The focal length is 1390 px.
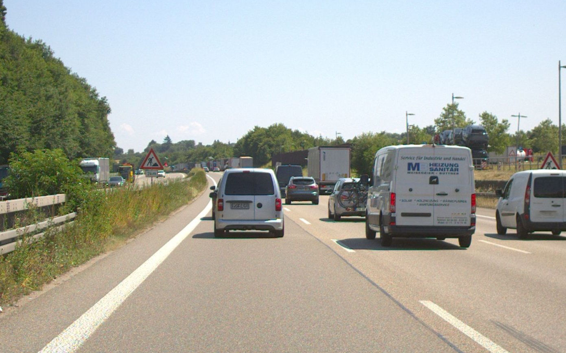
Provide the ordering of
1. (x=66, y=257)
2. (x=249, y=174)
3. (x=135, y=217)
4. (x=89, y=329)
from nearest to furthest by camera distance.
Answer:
(x=89, y=329) → (x=66, y=257) → (x=249, y=174) → (x=135, y=217)

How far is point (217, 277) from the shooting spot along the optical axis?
22.1 m

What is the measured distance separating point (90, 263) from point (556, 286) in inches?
318

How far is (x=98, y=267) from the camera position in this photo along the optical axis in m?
24.4

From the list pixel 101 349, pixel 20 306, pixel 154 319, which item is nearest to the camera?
pixel 101 349

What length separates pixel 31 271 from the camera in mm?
19079

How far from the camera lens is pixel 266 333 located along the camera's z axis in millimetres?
14066

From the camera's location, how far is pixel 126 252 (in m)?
28.9

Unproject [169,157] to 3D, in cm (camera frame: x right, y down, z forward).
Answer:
(-538, -92, 6611)

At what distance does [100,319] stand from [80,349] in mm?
2663

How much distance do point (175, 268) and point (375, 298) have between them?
6.75m

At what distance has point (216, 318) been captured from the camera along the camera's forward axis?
1555cm

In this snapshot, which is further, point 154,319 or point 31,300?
point 31,300

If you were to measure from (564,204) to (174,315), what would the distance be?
66.9 ft

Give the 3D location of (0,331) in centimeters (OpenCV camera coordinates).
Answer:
(-288, 157, 1413)

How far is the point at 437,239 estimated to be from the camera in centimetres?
3027

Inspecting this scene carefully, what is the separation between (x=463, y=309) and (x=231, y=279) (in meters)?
5.33

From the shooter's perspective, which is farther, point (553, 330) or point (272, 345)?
point (553, 330)

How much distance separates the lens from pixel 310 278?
863 inches

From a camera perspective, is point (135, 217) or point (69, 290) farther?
point (135, 217)

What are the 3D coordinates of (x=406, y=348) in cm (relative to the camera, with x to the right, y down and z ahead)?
(114, 158, 1288)

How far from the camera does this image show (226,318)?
51.1 ft

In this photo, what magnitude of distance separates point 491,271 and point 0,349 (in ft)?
42.6
